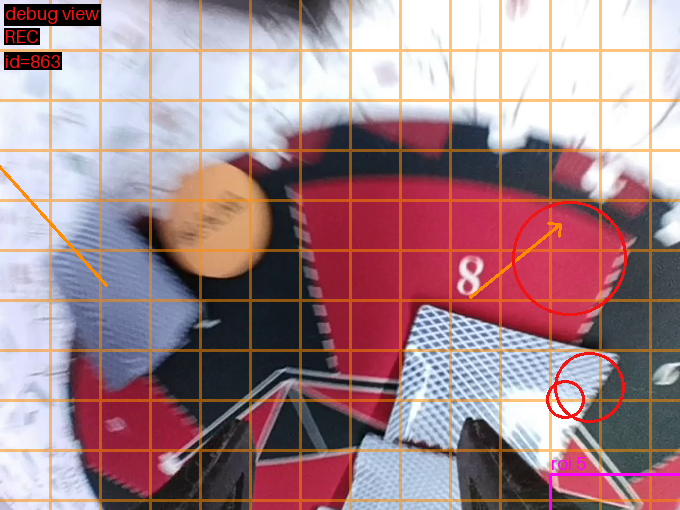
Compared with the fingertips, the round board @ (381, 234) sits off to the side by 9 millimetres right.
